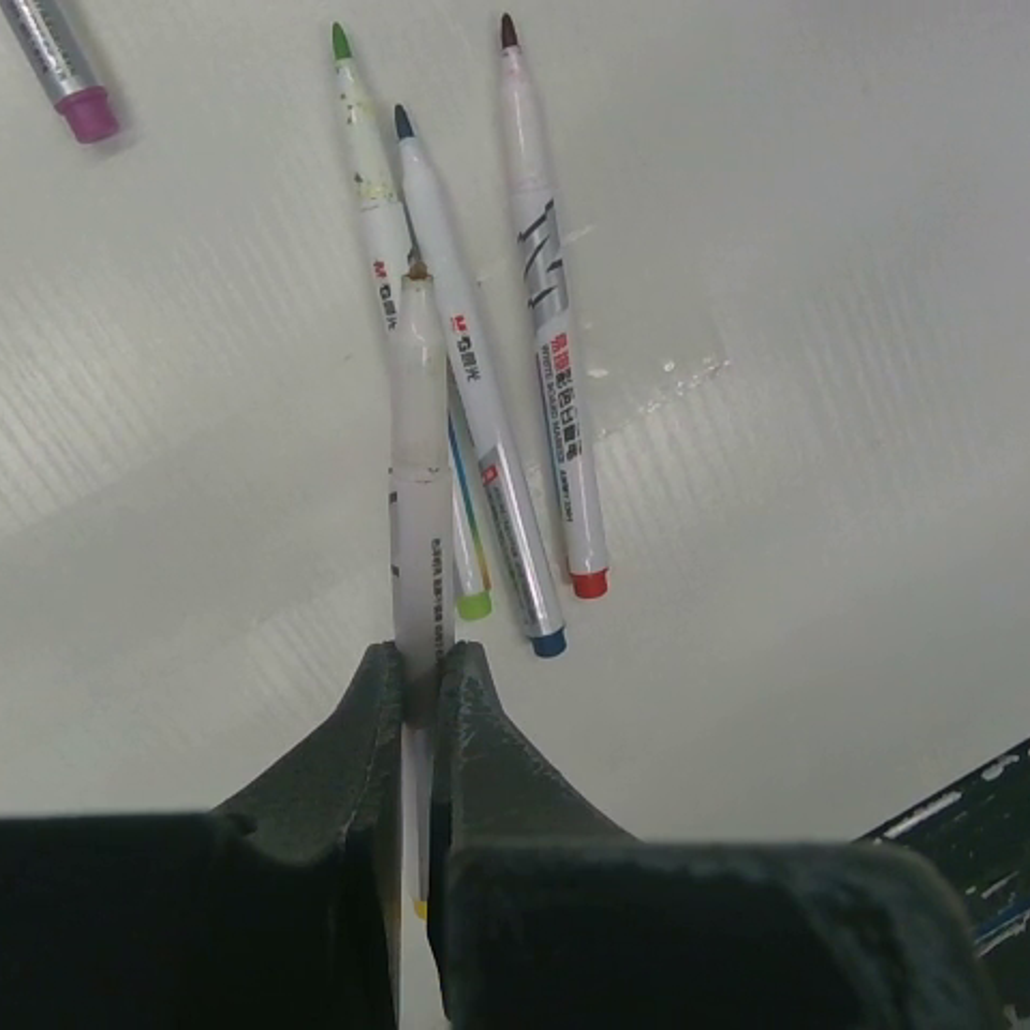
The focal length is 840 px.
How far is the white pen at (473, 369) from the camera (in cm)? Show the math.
Physical span ~ 13.6 cm
Opposite edges: (402, 107), (551, 656)
Apparent span = sqrt((551 - 402)**2 + (656 - 107)**2) = 569 px
Depth = focal length * physical span / apparent span = 840 * 13.6 / 569 = 20.1 cm
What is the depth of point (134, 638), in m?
0.20
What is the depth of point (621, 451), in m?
0.21
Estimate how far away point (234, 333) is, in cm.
18.5
